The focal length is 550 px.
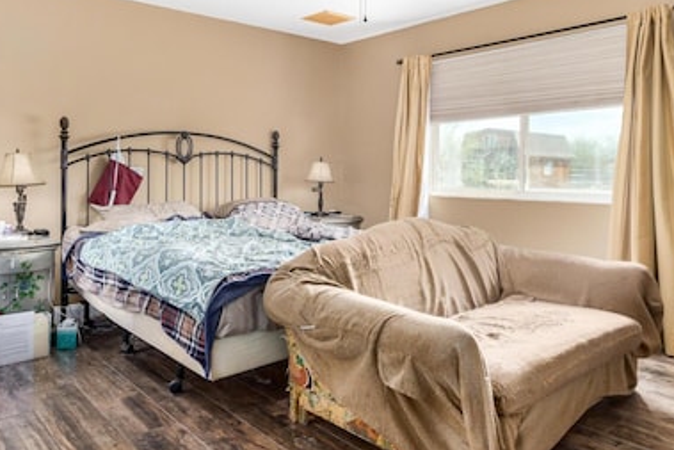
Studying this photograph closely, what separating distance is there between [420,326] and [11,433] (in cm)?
188

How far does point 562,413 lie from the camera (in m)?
2.41

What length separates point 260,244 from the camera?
352 centimetres

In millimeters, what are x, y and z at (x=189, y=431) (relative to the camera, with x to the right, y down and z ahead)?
(-663, 905, 2524)

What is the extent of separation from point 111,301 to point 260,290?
3.78 ft

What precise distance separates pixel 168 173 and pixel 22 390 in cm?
221

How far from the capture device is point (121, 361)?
11.1 feet

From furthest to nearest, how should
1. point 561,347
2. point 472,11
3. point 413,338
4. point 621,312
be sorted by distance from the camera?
point 472,11, point 621,312, point 561,347, point 413,338

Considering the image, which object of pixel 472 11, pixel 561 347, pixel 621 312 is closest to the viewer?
pixel 561 347

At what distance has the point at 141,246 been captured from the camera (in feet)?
10.8

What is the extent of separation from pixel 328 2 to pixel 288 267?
2.92m

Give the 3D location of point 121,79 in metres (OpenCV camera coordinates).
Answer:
(-1.79, -1.21, 4.36)

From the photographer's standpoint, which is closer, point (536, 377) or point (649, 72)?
point (536, 377)

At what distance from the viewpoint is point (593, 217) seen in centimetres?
417

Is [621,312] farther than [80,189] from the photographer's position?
No

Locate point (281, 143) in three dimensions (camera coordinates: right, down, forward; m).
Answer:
(-0.57, -0.85, 5.56)

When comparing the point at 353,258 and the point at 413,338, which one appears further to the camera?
the point at 353,258

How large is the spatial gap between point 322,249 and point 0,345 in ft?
6.82

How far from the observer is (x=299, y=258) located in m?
2.54

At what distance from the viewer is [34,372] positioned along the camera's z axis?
10.4 feet

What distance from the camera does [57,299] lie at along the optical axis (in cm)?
416

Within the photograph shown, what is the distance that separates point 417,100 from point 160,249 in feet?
9.77

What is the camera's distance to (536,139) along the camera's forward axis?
4.53 m
